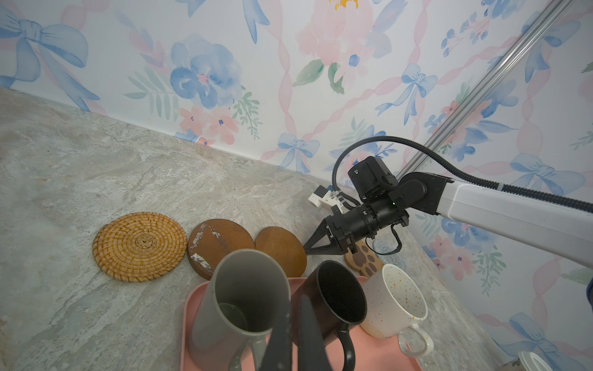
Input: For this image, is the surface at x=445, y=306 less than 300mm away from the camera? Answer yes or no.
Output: No.
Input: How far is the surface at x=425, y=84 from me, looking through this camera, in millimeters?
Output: 651
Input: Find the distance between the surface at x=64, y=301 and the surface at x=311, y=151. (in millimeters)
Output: 602
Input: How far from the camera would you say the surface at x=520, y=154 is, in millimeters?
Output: 609
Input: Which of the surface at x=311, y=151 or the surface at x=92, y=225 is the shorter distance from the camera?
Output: surface at x=92, y=225
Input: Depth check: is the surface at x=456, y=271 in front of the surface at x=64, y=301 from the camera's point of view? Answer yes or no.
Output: No.
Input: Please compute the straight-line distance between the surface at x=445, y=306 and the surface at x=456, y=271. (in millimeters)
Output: 196
